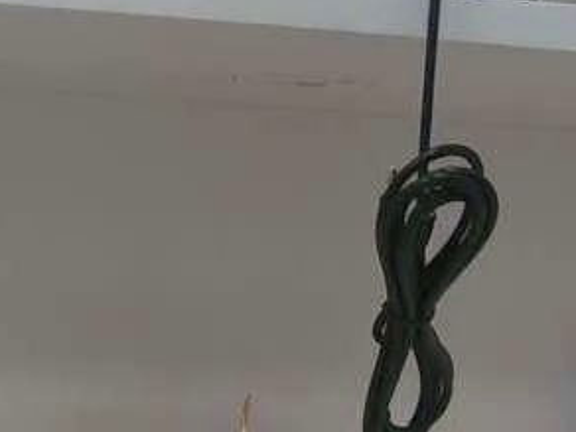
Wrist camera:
Please tell me the depth of the spot at pixel (x=87, y=156) as seen from the camera. Give it in centimetres. No need to be exact.
51 cm

How much more remote from the camera is the spot at pixel (x=6, y=356) than the spot at pixel (x=523, y=73)? Give it in centimetres. No need to be exact.
13 cm

Could you figure out which of the spot at pixel (x=531, y=166) and the spot at pixel (x=452, y=194) is farther away?
the spot at pixel (x=531, y=166)

